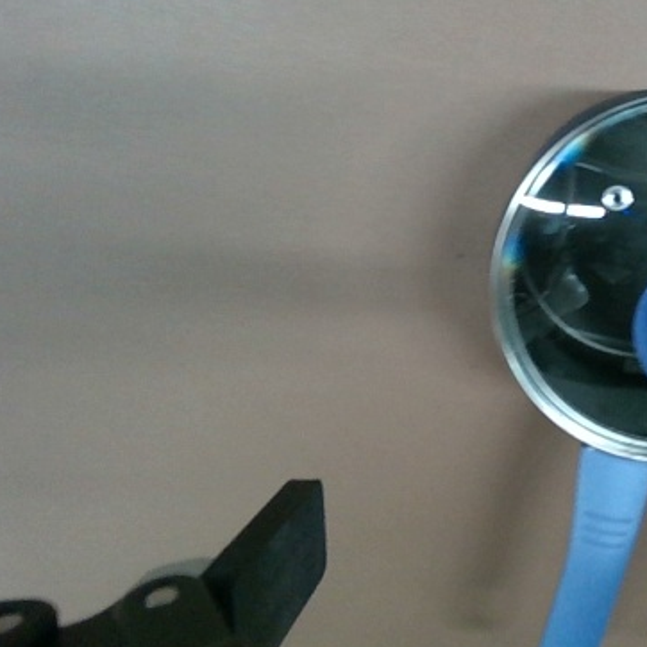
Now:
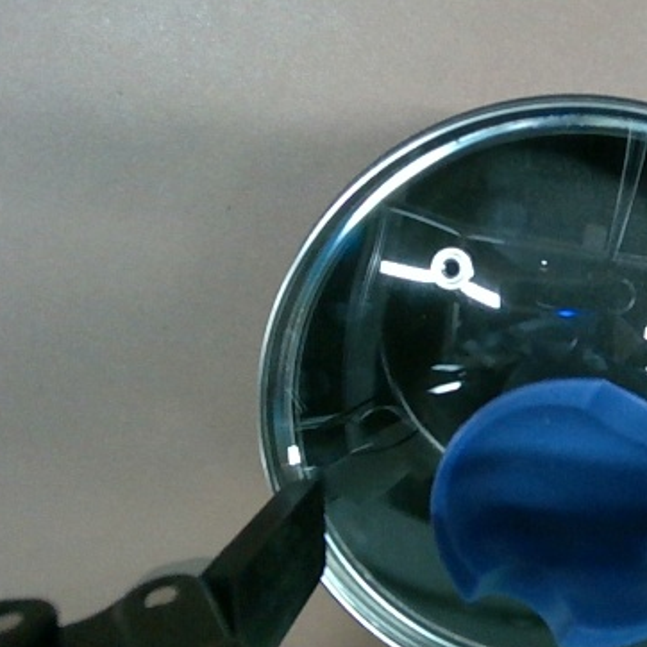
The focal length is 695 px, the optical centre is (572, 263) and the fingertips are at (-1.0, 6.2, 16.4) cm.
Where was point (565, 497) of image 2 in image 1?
out of view
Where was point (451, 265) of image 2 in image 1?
[615, 195]
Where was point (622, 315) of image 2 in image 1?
out of view
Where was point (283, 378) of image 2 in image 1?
[513, 273]
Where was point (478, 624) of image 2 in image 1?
[628, 422]
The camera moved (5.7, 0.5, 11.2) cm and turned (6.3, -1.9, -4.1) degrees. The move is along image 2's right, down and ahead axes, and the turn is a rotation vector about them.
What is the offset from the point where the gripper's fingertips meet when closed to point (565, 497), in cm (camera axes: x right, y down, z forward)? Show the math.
Same point in image 1: out of view, so can't triangulate
Estimated depth ≈ 14.2 cm
Right of the camera = (x - centre x) × depth / focal length = (565 - 572) × 14.2 / 695 = -0.1 cm
Down from the camera = (y - centre y) × depth / focal length = (497 - 263) × 14.2 / 695 = 4.8 cm
Offset = (right, down, depth) - fingertips = (-0.1, 4.8, 14.2) - (-1.0, 6.2, 16.4) = (0.9, -1.4, -2.2) cm
Between the fingers? maybe
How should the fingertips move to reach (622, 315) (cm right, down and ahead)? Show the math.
Same point in image 1: out of view, so can't triangulate
Estimated depth ≈ 20.1 cm
Right of the camera = (x - centre x) × depth / focal length = (622 - 572) × 20.1 / 695 = 1.4 cm
Down from the camera = (y - centre y) × depth / focal length = (315 - 263) × 20.1 / 695 = 1.5 cm
Offset = (right, down, depth) - fingertips = (1.4, 1.5, 20.1) - (-1.0, 6.2, 16.4) = (2.4, -4.7, 3.7) cm
Between the fingers? no
